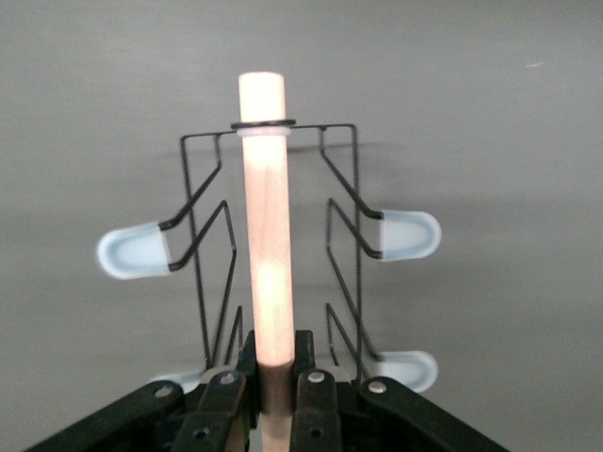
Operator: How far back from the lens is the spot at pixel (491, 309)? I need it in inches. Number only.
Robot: 16.5
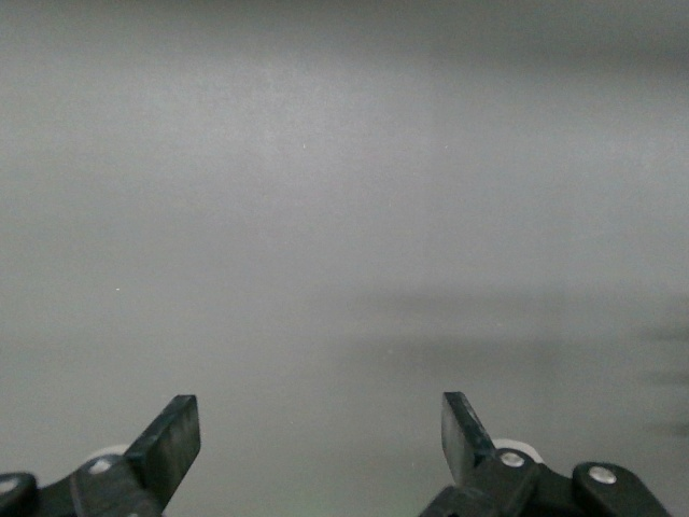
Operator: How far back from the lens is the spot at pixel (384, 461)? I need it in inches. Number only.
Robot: 24.8
